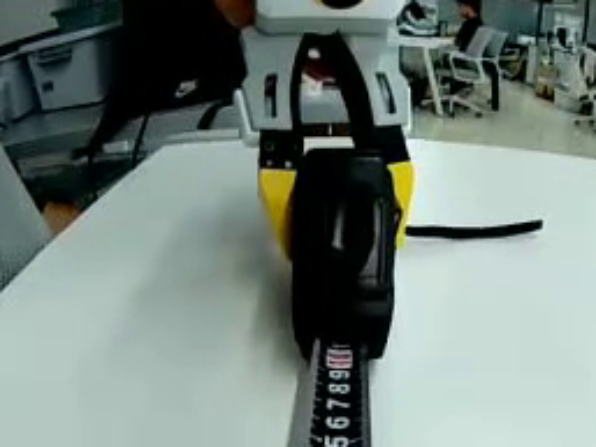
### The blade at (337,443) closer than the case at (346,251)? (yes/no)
Yes.

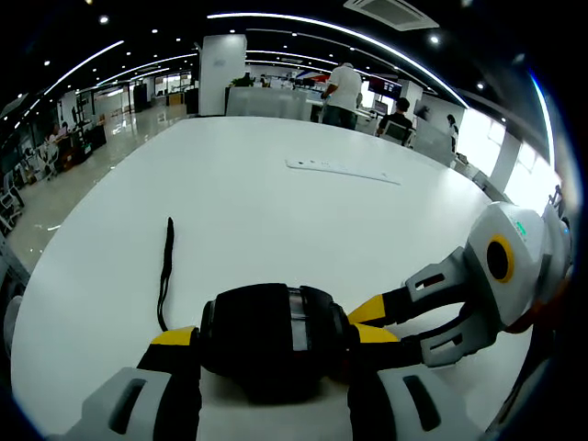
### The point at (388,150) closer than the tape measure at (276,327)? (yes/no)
No.

